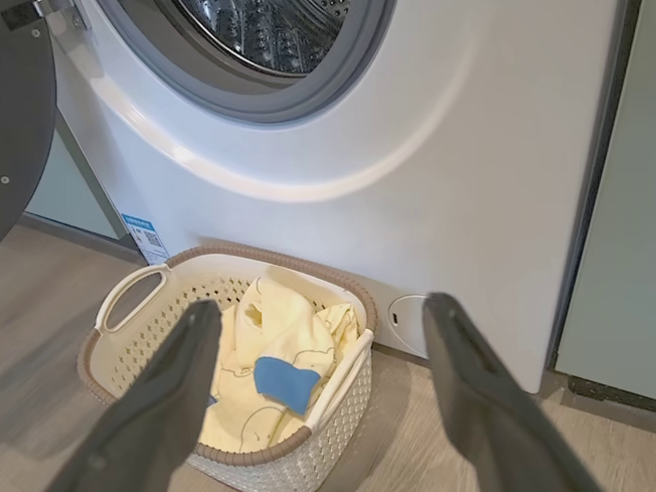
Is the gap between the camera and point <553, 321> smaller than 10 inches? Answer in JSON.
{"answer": false}

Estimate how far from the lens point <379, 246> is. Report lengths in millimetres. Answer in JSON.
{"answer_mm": 482}

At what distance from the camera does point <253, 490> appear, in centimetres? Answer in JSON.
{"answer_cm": 44.8}

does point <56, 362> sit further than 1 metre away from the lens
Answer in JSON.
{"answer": false}

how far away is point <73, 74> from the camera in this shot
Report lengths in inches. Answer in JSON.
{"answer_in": 21.4}

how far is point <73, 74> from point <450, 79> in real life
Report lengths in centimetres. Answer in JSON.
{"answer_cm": 42.6}

